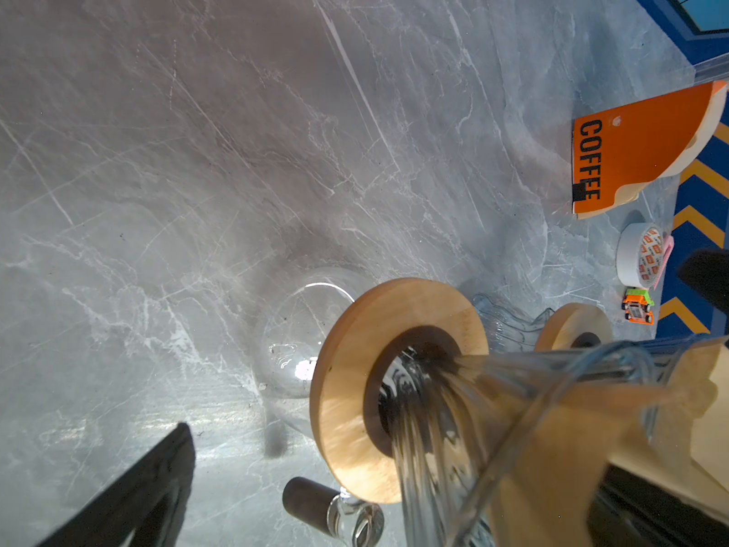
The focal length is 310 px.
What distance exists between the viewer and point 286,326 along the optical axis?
238 millimetres

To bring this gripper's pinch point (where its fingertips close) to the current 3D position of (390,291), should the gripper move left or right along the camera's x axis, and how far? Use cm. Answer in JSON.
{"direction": "right", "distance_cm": 1.9}

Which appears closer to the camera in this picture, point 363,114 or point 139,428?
point 139,428

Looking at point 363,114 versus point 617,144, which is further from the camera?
point 617,144

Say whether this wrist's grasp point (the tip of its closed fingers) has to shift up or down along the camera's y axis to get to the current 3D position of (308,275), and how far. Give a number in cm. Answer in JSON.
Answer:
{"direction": "up", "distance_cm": 4.8}

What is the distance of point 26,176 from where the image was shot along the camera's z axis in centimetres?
15.4

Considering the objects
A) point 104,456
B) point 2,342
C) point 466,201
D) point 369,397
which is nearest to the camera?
point 369,397

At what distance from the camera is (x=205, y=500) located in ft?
0.721

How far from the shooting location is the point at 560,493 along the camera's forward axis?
71 mm

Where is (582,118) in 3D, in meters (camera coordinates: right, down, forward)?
(0.268, -0.179, 0.397)

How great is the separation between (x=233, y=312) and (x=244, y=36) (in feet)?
0.593

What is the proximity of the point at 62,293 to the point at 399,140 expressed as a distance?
10.43 inches

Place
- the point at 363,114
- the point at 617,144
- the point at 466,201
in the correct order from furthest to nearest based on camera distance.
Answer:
1. the point at 617,144
2. the point at 466,201
3. the point at 363,114

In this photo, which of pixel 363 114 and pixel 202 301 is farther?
pixel 363 114

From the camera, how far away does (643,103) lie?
0.352 meters

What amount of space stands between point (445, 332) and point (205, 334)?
0.530ft

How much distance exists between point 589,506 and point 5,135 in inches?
10.82

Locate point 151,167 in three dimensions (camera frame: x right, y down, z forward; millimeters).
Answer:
(-136, -62, 183)

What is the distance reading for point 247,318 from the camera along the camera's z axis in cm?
22.2

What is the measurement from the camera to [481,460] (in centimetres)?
7.9

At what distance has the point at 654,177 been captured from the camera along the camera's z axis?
1.153ft

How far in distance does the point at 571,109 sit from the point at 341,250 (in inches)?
14.27

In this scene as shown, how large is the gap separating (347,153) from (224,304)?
14.7 centimetres

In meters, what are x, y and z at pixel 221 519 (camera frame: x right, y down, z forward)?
(-0.109, 0.174, 0.227)

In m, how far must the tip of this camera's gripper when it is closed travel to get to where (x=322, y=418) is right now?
0.031

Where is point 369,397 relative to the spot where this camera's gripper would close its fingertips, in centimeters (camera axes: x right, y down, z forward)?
(0.9, 0.1, 4.0)

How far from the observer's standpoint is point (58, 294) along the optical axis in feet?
0.544
